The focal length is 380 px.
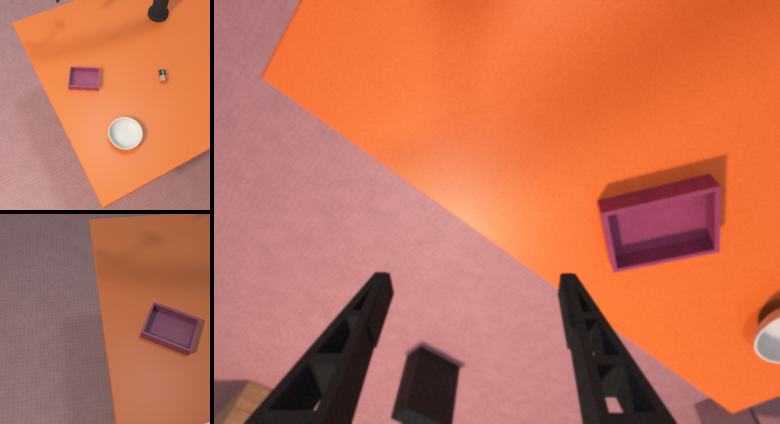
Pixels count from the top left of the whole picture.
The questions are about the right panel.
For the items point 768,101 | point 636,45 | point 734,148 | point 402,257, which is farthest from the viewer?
point 402,257

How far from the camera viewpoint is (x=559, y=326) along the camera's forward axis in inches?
60.29

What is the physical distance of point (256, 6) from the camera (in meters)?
0.90

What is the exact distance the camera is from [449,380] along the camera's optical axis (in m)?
1.62

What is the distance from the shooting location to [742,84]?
33.0 centimetres

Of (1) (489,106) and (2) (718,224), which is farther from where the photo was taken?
(2) (718,224)

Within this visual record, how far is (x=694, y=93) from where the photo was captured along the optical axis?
33.6cm

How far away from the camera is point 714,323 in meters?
0.51

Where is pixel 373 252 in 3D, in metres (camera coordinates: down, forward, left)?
(0.143, 1.334, 0.441)

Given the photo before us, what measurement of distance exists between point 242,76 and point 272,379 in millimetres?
1516

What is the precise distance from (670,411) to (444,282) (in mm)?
1372

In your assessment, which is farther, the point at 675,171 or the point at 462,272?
the point at 462,272

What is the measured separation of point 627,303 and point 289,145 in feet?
3.41

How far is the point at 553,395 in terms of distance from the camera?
72.03 inches

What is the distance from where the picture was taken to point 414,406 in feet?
4.73

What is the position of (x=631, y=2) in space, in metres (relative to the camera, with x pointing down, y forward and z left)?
(-0.166, 0.297, -0.107)

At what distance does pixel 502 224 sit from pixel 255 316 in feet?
5.18
